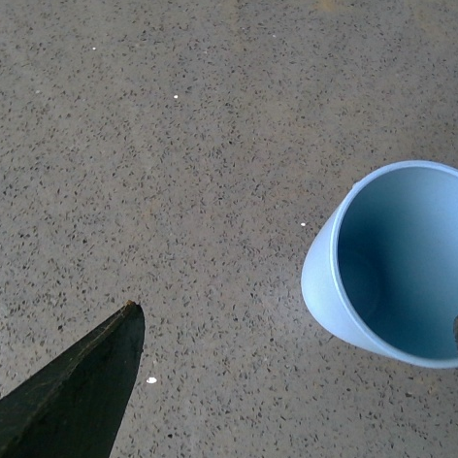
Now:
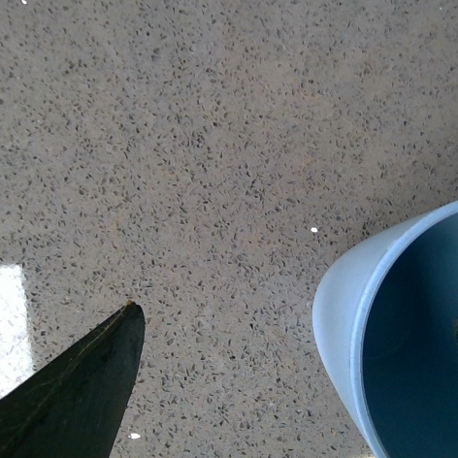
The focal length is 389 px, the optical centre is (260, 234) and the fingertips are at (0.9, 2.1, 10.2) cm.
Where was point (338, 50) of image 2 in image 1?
[323, 97]
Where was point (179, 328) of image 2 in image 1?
[194, 293]
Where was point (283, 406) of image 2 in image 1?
[275, 361]
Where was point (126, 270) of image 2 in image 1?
[155, 245]
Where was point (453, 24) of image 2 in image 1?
[406, 86]
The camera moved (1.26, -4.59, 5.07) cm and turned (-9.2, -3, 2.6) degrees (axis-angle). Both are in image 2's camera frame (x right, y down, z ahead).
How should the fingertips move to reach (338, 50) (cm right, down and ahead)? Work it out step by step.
Same point in image 1: (323, 97)
Lens distortion: small
Corrected for the turn = (323, 97) rotated by (9.2, 3, -2.6) degrees = (341, 17)
Shift in y = 17 − 50 = -33 px
Pixels from centre = 17 − 234 = -217 px
Depth = (focal length × move down − pixels from centre × move ahead) ÷ shift = (389 × (-4.59) − (-217) × 5.07) ÷ (-33) = (-1785.51 − (-1100.19)) ÷ (-33) = -685.32 ÷ (-33) = 20.8 cm
Right of the camera = (x − centre x) × depth ÷ focal length = (338 − 260) × 20.8 ÷ 389 = 4.2 cm
Down from the camera = (y − centre y) × depth ÷ focal length = (50 − 234) × 20.8 ÷ 389 = -9.8 cm
Offset = (right, down, depth) − fingertips = (4.2, -9.8, 20.8) − (0.9, 2.1, 10.2) = (3.3, -11.9, 10.6) cm
Between the fingers? no
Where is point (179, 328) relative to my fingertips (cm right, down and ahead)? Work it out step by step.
Same point in image 1: (194, 293)
Lens distortion: small
Corrected for the turn = (194, 293) rotated by (9.2, 3, -2.6) degrees = (217, 232)
Shift in y = 232 − 328 = -96 px
Pixels from centre = 232 − 234 = -2 px
Depth = (focal length × move down − pixels from centre × move ahead) ÷ shift = (389 × (-4.59) − (-2) × 5.07) ÷ (-96) = (-1785.51 − (-10.14)) ÷ (-96) = -1775.37 ÷ (-96) = 18.5 cm
Right of the camera = (x − centre x) × depth ÷ focal length = (179 − 260) × 18.5 ÷ 389 = -3.9 cm
Down from the camera = (y − centre y) × depth ÷ focal length = (328 − 234) × 18.5 ÷ 389 = 4.5 cm
Offset = (right, down, depth) − fingertips = (-3.9, 4.5, 18.5) − (0.9, 2.1, 10.2) = (-4.8, 2.4, 8.3) cm
Between the fingers? no
